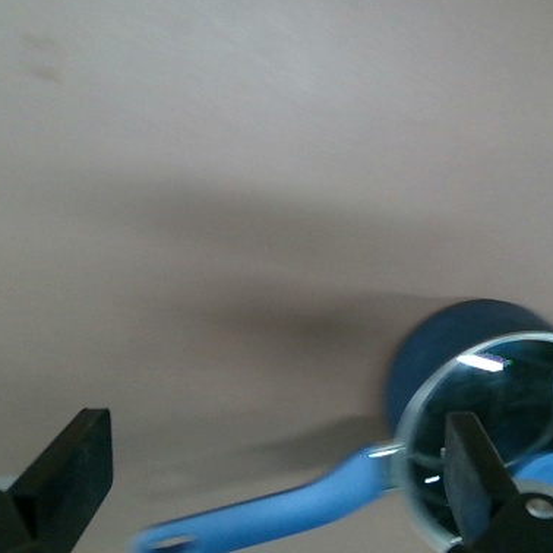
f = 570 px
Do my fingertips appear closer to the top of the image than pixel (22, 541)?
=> yes
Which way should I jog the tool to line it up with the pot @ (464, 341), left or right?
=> right
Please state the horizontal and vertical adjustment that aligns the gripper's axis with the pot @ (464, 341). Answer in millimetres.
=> right by 110 mm and down by 47 mm
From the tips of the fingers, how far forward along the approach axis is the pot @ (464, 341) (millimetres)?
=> 216 mm
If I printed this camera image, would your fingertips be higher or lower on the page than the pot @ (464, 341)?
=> lower
